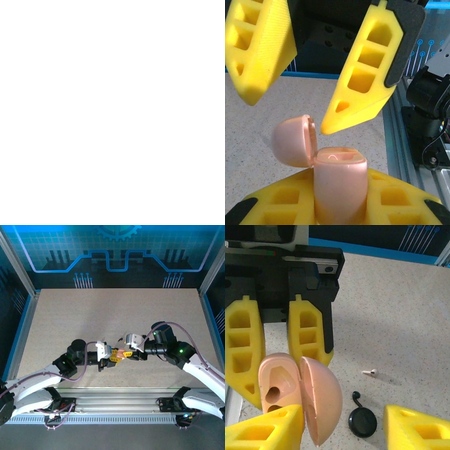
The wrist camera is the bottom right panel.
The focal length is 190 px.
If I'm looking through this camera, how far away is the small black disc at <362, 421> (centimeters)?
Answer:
31.4 cm.
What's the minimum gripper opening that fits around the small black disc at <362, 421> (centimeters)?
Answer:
4.7 cm.
